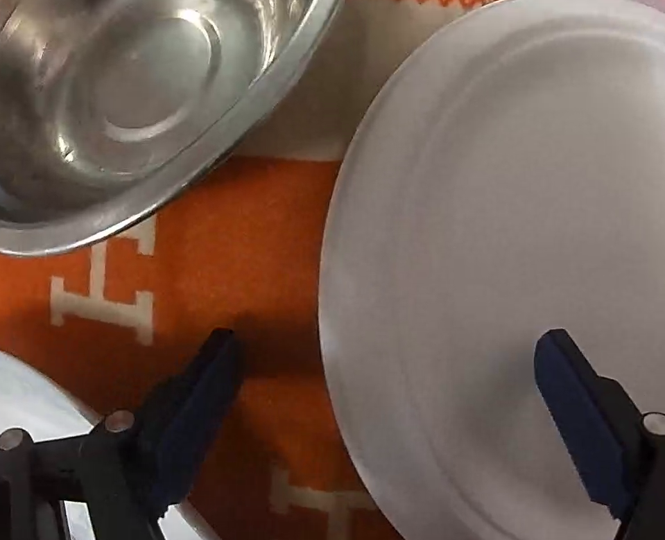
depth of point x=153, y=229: 128mm
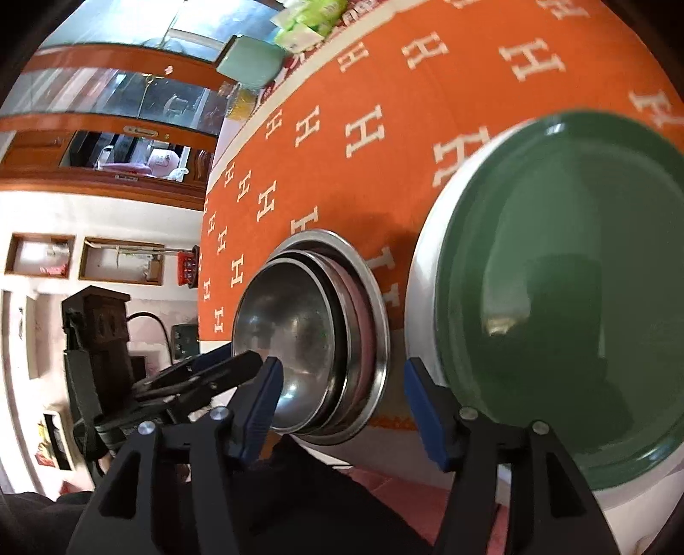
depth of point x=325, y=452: 227mm
